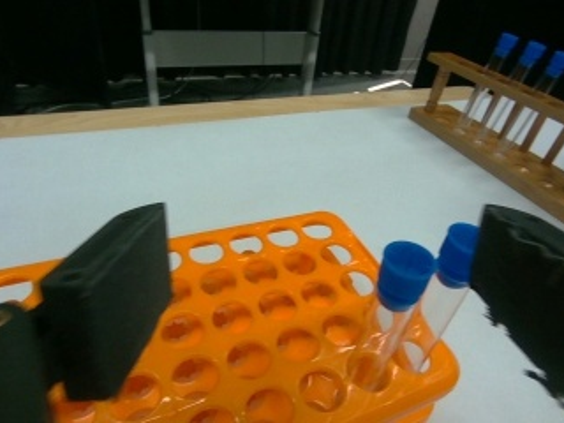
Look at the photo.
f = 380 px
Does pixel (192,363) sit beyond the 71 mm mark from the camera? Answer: yes
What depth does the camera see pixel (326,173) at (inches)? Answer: 14.8 in
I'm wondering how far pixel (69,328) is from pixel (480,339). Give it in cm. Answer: 24.6 cm
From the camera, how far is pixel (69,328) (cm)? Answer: 6.2 cm
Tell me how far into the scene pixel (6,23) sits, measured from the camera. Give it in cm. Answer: 158.5 cm
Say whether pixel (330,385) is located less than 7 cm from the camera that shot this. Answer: no
